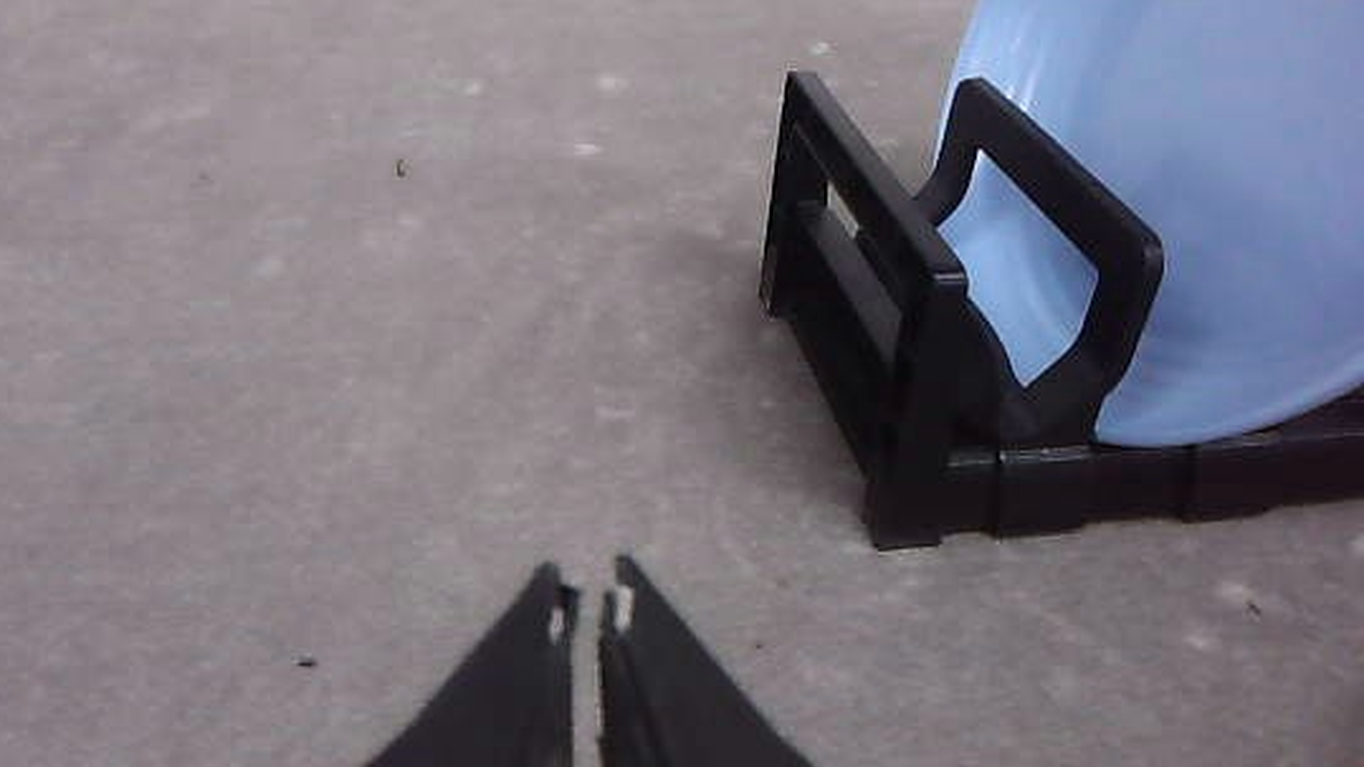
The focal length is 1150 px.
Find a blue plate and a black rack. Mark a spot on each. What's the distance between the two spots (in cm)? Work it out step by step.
Blue plate: pixel (1170, 11), depth ≈ 33.3 cm
Black rack: pixel (967, 449), depth ≈ 28.5 cm
Gap across the image ≈ 14.2 cm
Depth gap = 33.3 - 28.5 = 4.8 cm
Distance = sqrt(gap across the image^2 + depth gap^2) = sqrt(14.2^2 + 4.8^2) = 15.0 cm
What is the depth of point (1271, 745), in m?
0.24
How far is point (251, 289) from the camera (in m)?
0.39
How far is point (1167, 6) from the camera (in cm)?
33.5
